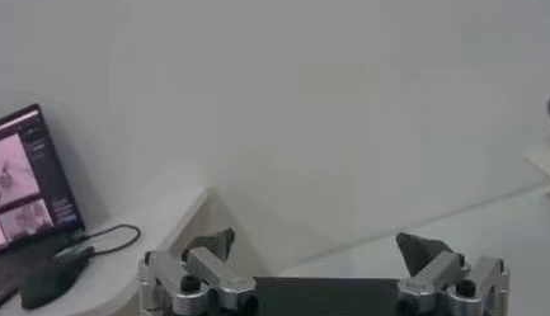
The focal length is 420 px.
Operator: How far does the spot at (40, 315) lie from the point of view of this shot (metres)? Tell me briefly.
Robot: It's roughly 0.516 meters from the lens.
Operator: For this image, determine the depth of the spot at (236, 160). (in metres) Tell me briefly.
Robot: 0.762 meters or so.
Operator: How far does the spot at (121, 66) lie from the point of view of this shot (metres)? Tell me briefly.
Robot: The depth is 0.744 meters.
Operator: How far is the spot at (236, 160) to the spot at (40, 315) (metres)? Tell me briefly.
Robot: That's roughly 0.370 meters.
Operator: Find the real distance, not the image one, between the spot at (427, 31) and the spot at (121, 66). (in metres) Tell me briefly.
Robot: Best guess: 0.525 meters.
